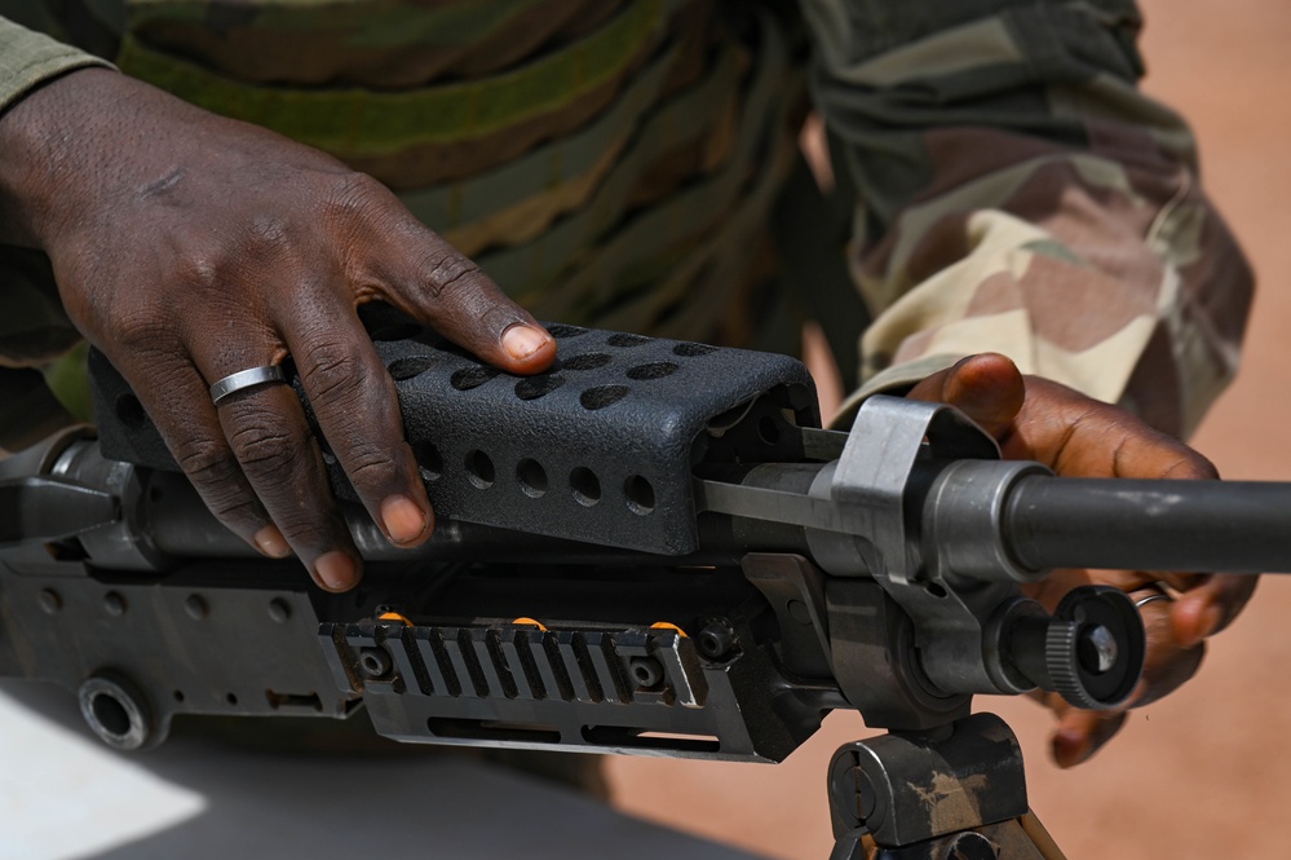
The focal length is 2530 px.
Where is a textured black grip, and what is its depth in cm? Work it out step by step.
Position in the image: (556, 431)
Endpoints: (101, 420), (814, 426)
Size in pixels = sqrt((814 - 101)^2 + (426 - 420)^2) = 713 px
Actual size ≈ 19.9 cm
Distance = focal length * actual size / size in pixels = 2530 * 19.9 / 713 = 70.6 cm
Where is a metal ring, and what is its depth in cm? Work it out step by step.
Position in the image: (247, 380)
Endpoints: (211, 392), (282, 369)
Size in pixels = sqrt((282 - 211)^2 + (392 - 369)^2) = 75 px
Actual size ≈ 2.2 cm
Distance = focal length * actual size / size in pixels = 2530 * 2.2 / 75 = 74.2 cm
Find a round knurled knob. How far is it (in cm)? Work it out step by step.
Position in the image: (1095, 647)
Endpoints: (1092, 709), (1097, 586)
Size in pixels = sqrt((1097 - 1092)^2 + (709 - 586)^2) = 123 px
Actual size ≈ 3.2 cm
Distance = focal length * actual size / size in pixels = 2530 * 3.2 / 123 = 65.8 cm
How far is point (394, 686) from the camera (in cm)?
76.1
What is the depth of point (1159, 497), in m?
0.63
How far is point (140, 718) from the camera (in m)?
0.88
